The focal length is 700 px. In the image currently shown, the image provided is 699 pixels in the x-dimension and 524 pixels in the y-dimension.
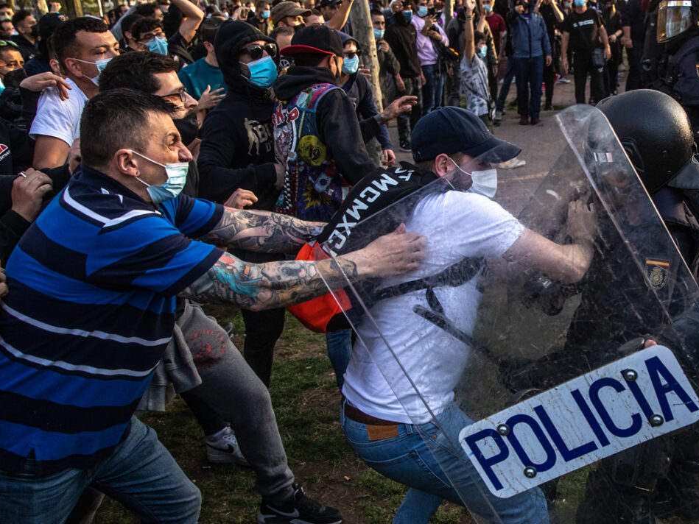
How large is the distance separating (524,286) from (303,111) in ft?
7.61

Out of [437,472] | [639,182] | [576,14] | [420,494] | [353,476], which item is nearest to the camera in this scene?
[639,182]

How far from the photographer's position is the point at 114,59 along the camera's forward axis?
317cm

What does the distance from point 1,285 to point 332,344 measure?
2037 mm

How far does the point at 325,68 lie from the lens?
3883 millimetres

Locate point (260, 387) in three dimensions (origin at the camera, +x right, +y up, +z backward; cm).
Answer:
(-38, -54, -301)

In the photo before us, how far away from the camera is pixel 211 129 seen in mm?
3914

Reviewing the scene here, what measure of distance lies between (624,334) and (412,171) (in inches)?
33.7

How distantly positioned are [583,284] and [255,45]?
2.93m

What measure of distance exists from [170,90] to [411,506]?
2088mm

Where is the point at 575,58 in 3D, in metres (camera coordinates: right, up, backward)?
(3.79, 3.41, -11.64)

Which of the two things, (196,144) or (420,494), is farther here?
(196,144)

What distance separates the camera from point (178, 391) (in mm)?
2792

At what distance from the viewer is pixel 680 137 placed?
243 centimetres

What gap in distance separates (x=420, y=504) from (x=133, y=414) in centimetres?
104

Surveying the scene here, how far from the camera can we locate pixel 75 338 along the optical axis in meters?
2.02

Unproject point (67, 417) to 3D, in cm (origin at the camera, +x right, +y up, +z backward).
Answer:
(-83, -46, -206)

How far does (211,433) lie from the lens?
12.6 ft

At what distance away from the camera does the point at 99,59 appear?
12.2 ft

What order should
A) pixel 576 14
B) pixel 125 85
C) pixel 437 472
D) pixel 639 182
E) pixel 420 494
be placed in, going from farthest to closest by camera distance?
pixel 576 14 → pixel 125 85 → pixel 420 494 → pixel 437 472 → pixel 639 182

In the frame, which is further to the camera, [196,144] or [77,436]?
[196,144]

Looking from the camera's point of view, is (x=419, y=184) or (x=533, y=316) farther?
(x=419, y=184)

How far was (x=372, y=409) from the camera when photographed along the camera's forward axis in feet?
6.94
